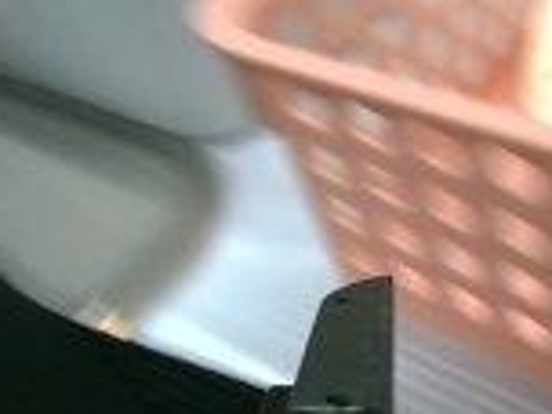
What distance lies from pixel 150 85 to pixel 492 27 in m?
0.10

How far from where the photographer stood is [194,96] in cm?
25.1

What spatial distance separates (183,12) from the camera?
0.23m

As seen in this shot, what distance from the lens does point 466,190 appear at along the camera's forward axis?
0.452 ft

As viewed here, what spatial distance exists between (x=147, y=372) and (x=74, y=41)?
4.46 inches

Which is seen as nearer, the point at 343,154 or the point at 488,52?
the point at 343,154

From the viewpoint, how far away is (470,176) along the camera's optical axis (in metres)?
0.13

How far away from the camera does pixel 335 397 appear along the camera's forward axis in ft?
0.24

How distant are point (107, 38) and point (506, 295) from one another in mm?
147

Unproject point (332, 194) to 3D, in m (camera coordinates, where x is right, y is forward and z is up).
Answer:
(0.013, 0.172, 0.003)

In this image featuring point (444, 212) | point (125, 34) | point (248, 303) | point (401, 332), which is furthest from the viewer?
point (125, 34)

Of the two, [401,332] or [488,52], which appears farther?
[488,52]

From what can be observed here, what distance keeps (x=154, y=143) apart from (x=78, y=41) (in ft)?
0.12

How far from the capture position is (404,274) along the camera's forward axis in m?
0.18

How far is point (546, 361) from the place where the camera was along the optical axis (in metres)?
0.16

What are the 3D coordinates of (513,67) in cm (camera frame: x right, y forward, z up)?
(7.4, 24.1, 4.4)

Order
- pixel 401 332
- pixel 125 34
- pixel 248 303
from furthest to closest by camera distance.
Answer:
1. pixel 125 34
2. pixel 248 303
3. pixel 401 332

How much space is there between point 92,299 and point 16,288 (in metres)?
0.03

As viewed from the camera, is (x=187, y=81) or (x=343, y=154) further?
(x=187, y=81)

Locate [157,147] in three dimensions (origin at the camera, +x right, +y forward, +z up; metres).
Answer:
(-0.036, 0.268, 0.018)

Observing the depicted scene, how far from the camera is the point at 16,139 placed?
0.30 meters

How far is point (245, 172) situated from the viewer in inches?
9.97

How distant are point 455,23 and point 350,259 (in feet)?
0.24
